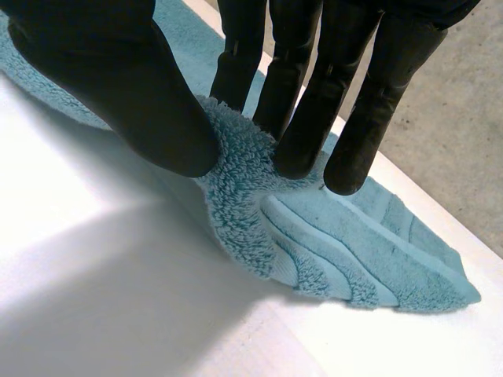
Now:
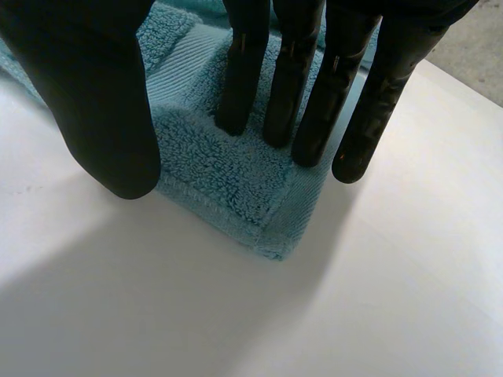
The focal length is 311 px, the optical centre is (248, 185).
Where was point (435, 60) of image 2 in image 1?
[461, 218]
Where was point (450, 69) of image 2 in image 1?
[475, 229]
